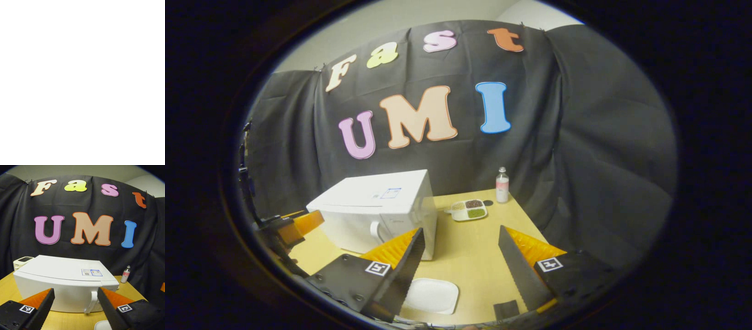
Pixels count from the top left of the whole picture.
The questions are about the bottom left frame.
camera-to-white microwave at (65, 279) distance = 24.6 centimeters.
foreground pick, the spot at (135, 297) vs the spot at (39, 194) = The spot at (135, 297).
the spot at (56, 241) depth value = 70.1 centimeters.
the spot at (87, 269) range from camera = 34.5 centimeters.
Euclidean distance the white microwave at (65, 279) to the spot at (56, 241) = 51.7 centimeters.
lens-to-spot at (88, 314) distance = 28.2 centimeters.
